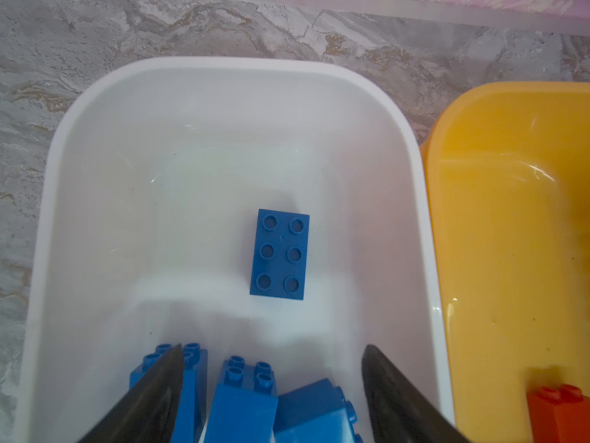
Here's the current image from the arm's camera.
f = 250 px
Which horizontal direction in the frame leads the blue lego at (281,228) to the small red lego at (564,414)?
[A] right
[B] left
[A]
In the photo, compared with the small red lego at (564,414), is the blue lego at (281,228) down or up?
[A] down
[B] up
[B]
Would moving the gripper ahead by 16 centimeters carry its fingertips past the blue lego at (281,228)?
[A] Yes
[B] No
[A]
